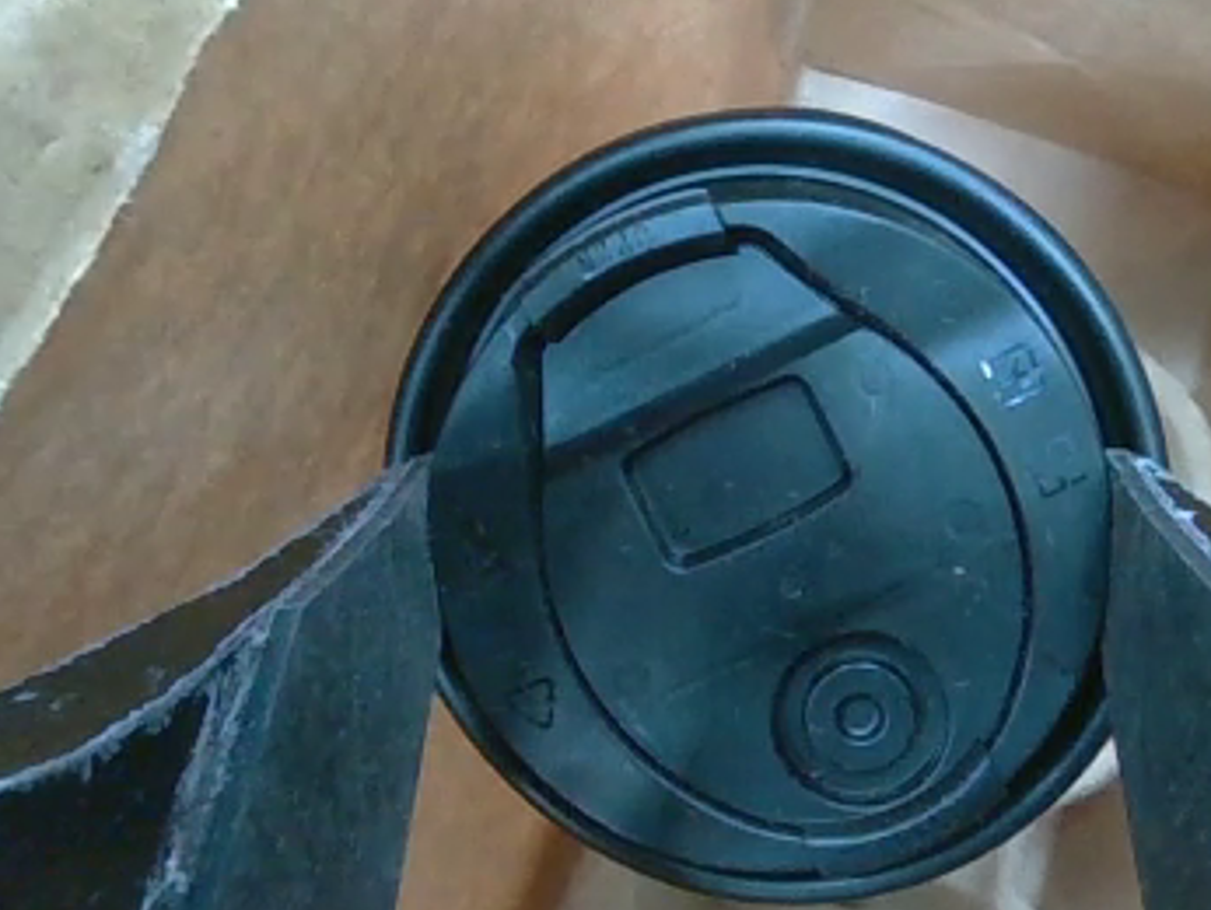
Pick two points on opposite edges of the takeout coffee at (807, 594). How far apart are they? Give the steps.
Physical size ≈ 8.0 cm
Endpoints: (710, 121), (869, 892)
Apparent size = √((869 - 710)² + (892 - 121)²) = 787 px
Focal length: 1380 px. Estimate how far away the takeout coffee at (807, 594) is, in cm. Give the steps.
Distance = focal length × physical size / apparent size = 1380 × 8.0 / 787 = 14.0 cm
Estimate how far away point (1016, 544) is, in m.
0.138
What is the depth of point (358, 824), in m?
0.109
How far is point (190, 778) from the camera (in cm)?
8.0
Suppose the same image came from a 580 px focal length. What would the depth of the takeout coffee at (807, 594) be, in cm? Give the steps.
Distance = focal length × physical size / apparent size = 580 × 8.0 / 787 = 5.9 cm
